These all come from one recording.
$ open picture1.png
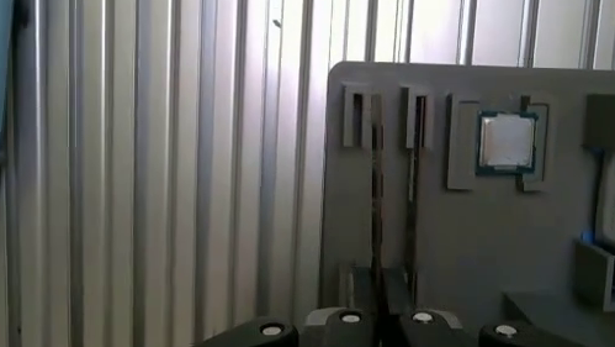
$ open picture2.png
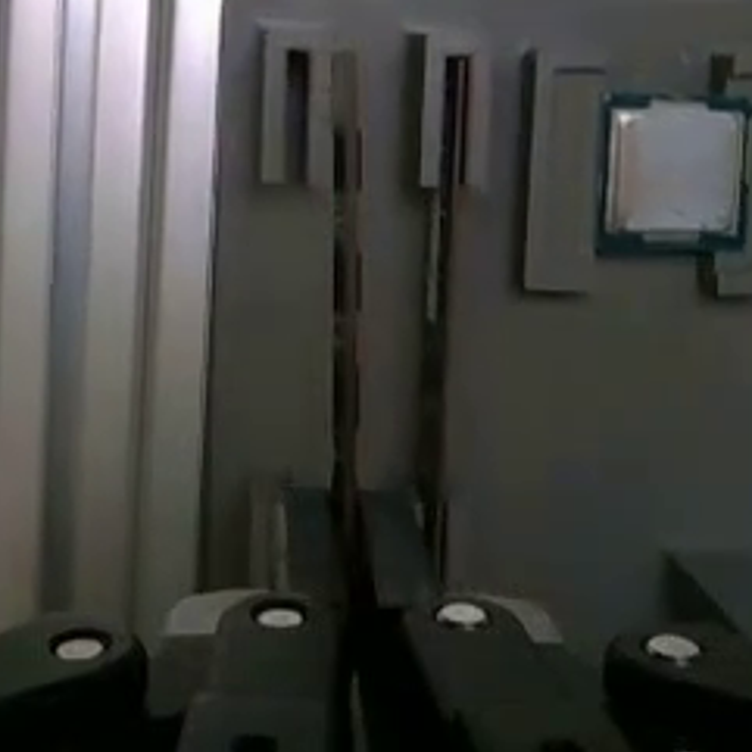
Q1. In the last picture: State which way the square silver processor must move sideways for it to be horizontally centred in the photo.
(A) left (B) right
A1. A

